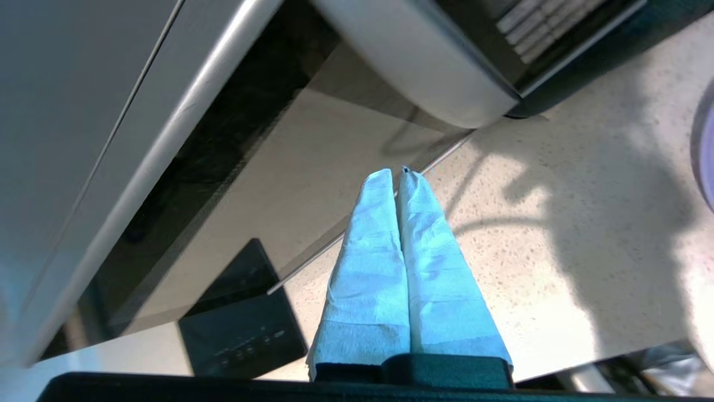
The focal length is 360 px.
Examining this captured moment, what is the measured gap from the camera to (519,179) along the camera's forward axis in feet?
1.08

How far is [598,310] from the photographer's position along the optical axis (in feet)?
0.97

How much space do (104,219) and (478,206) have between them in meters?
0.30

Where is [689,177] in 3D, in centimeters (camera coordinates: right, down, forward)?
(24.4, -1.8, 26.1)

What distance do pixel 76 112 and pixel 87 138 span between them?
22mm

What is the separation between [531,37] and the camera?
0.23 meters

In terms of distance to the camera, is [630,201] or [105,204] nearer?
[105,204]

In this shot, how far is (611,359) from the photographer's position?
0.961 feet

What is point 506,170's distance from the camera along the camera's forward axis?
13.18 inches

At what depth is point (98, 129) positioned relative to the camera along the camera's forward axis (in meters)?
0.17

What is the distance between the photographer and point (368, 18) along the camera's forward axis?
131 mm

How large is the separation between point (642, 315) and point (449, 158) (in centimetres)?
20.7

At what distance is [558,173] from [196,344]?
633 mm

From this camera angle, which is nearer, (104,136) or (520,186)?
(104,136)

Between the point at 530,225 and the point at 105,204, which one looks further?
the point at 530,225

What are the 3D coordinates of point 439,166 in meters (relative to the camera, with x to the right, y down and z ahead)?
(0.085, -0.038, 0.373)

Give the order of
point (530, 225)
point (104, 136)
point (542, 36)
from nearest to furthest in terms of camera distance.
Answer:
1. point (104, 136)
2. point (542, 36)
3. point (530, 225)

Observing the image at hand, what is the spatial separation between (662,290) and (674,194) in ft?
0.24

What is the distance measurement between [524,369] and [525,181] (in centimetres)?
17.5

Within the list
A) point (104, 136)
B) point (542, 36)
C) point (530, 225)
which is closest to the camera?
point (104, 136)

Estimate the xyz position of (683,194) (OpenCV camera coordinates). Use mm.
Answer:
(242, -6, 263)

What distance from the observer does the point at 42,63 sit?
21.5 cm

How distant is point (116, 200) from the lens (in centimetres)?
17.0
